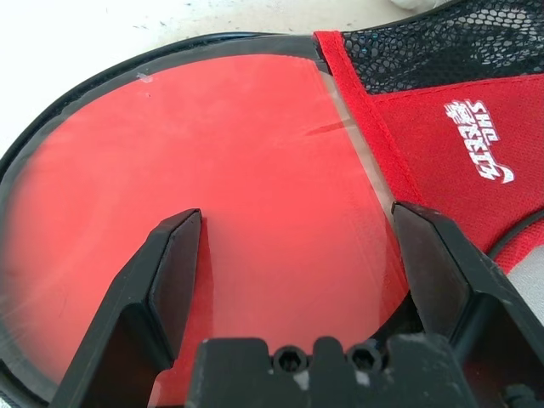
Q: Range to the surface at (97, 93)? A rough figure will do.
A: approx. 16 cm
Q: I want to know how far the surface at (15, 208) is from the camera. A rough figure will do.
A: approx. 13 cm
Q: How much more remote from the camera is the surface at (223, 133) than the surface at (395, 186)? A rough figure will do.
A: approx. 2 cm
Q: Say whether the surface at (59, 103) is located less than 7.9 cm from the camera that shot this. (Y/N)
A: N
Q: Compute the norm of the vector from the surface at (15, 208) to the surface at (223, 133). A rough figure will do.
A: approx. 9 cm
